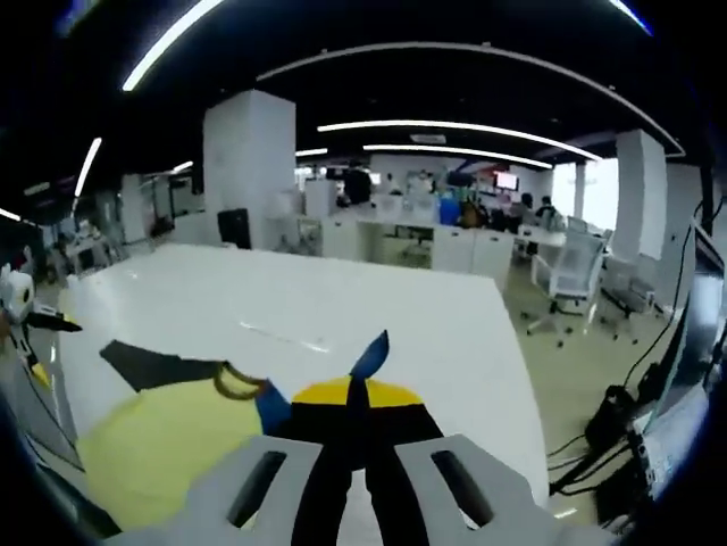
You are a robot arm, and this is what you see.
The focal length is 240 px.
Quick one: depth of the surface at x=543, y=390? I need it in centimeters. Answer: 108
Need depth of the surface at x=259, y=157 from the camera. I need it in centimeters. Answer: 267
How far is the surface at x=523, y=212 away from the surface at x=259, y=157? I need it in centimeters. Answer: 393
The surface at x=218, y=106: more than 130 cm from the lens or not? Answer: Yes.
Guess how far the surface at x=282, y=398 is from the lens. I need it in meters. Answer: 0.37
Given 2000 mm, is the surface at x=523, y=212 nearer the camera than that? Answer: No.
